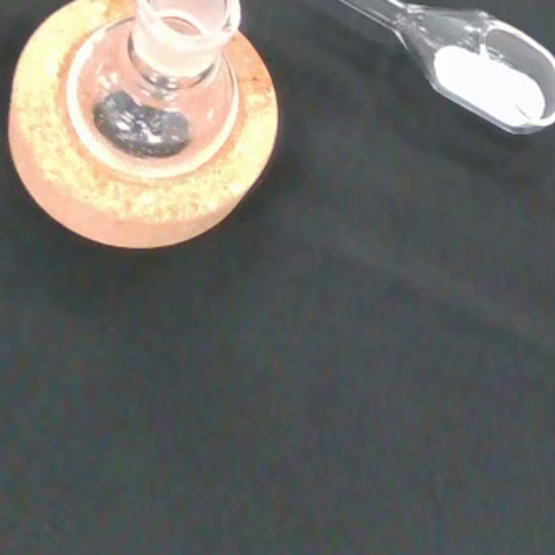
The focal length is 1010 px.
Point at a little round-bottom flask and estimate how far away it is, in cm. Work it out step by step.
Pixel: (144, 111)
Edges: (19, 170), (261, 61)
Size in pixels = √((261 - 19)² + (170 - 61)²) = 265 px
Actual size ≈ 8.1 cm
Distance = focal length · actual size / size in pixels = 1010 · 8.1 / 265 = 30.9 cm
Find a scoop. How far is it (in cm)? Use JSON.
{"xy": [494, 70], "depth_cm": 38.8}
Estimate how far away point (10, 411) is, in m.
0.294
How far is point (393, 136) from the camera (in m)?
0.376
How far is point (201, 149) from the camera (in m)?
0.312
